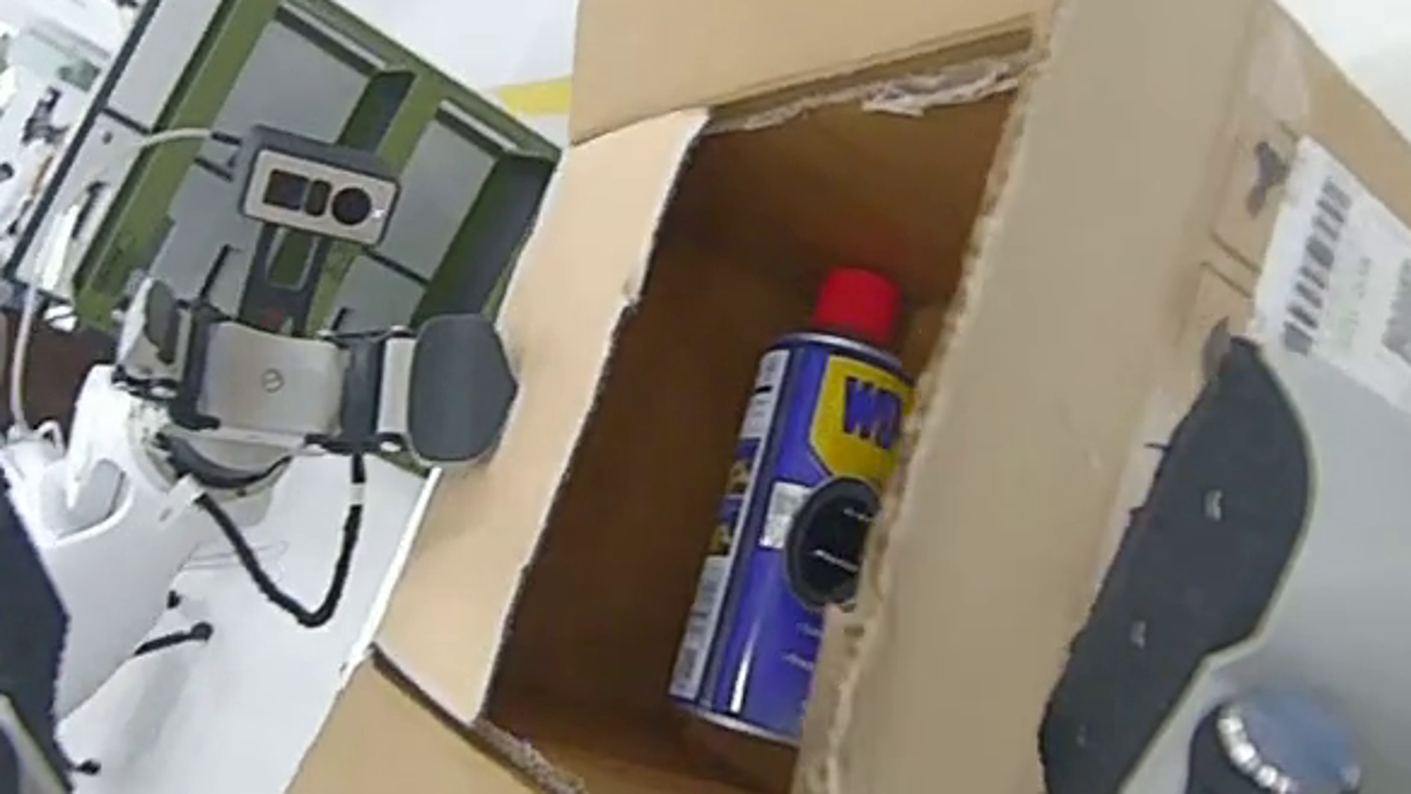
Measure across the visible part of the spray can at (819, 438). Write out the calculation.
Actual size ~ 18.6 cm
Opposite edges: (731, 730), (871, 270)
Size in pixels = sqrt((871 - 731)**2 + (730 - 270)**2) = 481 px
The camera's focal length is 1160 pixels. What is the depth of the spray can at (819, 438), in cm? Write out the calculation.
Distance = focal length * actual size / size in pixels = 1160 * 18.6 / 481 = 44.9 cm
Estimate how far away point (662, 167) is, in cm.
41.8
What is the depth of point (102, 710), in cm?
322.9
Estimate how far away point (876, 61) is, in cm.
33.1
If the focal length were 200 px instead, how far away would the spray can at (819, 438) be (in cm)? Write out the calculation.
Distance = focal length * actual size / size in pixels = 200 * 18.6 / 481 = 7.7 cm
